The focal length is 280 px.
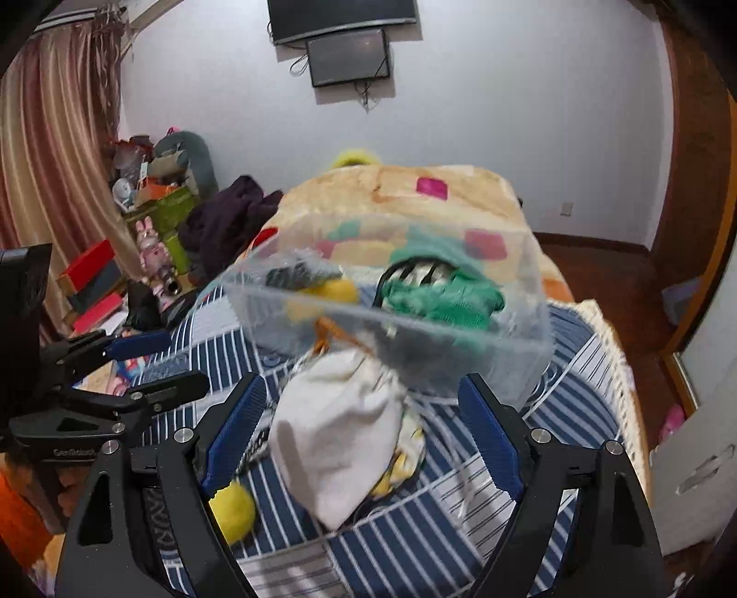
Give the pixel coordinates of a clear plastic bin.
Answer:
(521, 364)

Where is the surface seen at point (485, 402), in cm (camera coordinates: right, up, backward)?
(4.3, -3.3, -8.7)

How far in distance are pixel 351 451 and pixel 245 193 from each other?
2.802ft

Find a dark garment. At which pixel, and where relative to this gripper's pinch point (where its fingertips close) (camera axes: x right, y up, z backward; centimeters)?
[225,221], offset (-36.6, 26.8, -56.0)

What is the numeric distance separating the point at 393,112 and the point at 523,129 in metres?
0.71

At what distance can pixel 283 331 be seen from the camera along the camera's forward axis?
224mm

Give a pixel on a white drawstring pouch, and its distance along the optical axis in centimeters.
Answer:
(336, 436), 13.7 centimeters

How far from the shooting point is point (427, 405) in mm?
197

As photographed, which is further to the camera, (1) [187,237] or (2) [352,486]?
(1) [187,237]

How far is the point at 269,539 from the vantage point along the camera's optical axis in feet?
0.42

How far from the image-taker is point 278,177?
152.9cm

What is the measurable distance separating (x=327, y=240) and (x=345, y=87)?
130.7cm

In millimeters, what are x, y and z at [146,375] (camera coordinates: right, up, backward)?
(-234, -75, -241)

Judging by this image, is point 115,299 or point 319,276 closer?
point 319,276

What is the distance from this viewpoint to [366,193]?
708 mm

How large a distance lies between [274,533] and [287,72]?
1.74m

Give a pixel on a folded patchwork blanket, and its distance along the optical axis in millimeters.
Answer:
[414, 193], 674 millimeters

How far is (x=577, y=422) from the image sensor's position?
0.501ft

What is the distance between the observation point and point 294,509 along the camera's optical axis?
145mm

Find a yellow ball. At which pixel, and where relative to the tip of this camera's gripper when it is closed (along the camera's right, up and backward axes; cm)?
(232,508), offset (-7.5, -8.1, 0.7)

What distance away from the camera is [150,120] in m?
1.26

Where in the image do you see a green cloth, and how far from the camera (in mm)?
[442, 298], 184 mm

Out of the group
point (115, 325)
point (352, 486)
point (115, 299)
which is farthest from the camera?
point (115, 299)
